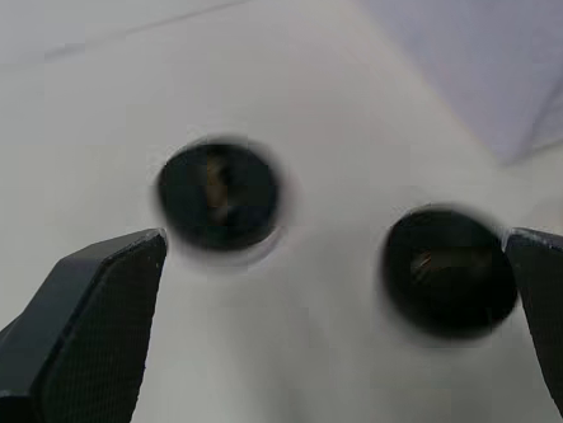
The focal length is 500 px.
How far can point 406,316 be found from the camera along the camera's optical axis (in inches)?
6.77

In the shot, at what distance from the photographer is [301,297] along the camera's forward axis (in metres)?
0.197

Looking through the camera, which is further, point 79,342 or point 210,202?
point 210,202

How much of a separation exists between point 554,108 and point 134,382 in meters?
0.199

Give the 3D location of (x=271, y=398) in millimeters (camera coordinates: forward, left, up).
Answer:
(175, 4, -65)

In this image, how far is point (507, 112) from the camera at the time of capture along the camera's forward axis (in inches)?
8.70

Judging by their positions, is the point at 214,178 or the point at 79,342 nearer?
the point at 79,342

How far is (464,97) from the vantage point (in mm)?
246

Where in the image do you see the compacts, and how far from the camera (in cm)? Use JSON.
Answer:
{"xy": [217, 194], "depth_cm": 20.3}

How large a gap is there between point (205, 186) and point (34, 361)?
150 millimetres

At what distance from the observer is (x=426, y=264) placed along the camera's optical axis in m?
0.174

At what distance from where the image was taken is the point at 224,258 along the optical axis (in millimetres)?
207

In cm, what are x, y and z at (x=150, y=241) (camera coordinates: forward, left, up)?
(9.3, 2.4, -0.6)

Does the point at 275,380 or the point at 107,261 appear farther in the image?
the point at 275,380

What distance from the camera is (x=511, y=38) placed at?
203 millimetres

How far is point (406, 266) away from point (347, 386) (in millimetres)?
47

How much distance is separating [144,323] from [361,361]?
0.111m

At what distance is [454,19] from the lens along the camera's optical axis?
232mm
